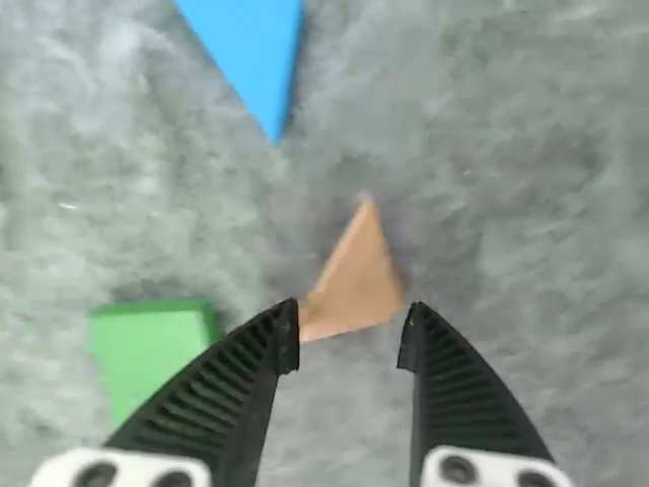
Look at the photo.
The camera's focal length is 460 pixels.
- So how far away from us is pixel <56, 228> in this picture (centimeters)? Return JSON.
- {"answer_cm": 13.1}
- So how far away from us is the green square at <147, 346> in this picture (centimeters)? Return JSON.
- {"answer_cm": 12.6}
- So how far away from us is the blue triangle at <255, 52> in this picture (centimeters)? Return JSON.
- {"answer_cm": 10.8}
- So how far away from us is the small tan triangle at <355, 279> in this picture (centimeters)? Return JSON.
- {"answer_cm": 12.2}
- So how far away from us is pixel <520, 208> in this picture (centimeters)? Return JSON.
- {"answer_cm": 12.1}
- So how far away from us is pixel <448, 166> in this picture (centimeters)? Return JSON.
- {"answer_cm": 11.9}
